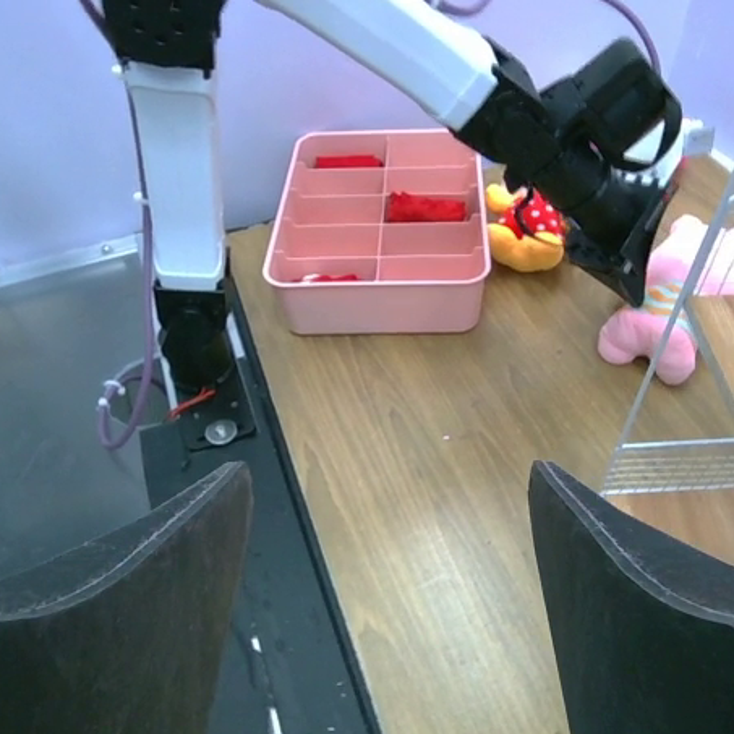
Guess how far the pink divided tray at (378,261) is from the lens. Reply in plain English. Answer: Looks like 696 mm.
Before I pick it up, is the pink divided tray at (378,261) wider than 500 mm? Answer: No
